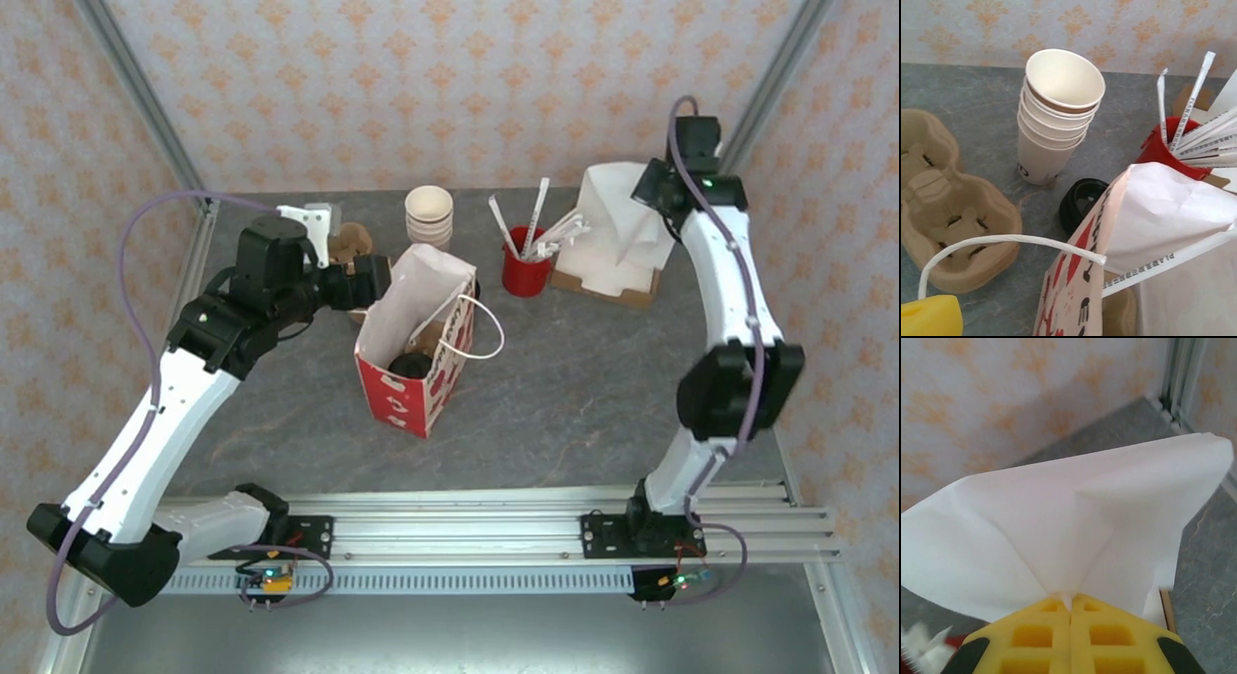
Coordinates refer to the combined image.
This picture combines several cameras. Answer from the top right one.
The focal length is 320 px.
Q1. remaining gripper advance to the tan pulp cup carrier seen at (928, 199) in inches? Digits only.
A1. 8.7

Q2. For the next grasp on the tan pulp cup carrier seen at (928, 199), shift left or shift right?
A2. left

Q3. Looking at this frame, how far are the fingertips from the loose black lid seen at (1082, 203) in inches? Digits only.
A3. 13.5

